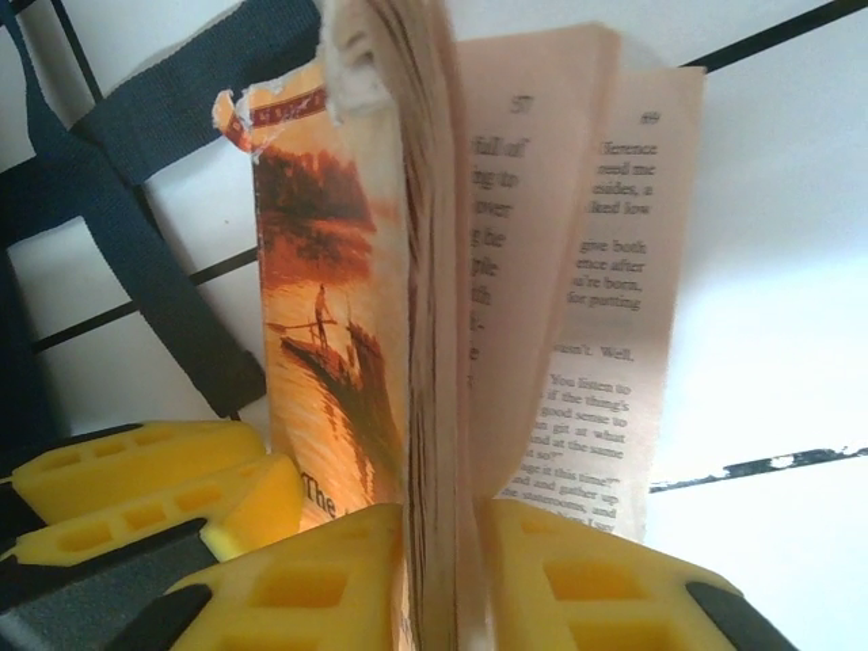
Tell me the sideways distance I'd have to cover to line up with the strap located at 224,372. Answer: 2.8 inches left.
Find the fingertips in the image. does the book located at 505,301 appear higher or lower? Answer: Higher.
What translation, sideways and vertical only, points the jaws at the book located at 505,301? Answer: 0.6 inches right and 0.7 inches up.
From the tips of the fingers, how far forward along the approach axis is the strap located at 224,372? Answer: 3.3 inches.
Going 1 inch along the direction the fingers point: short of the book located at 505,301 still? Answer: Yes.
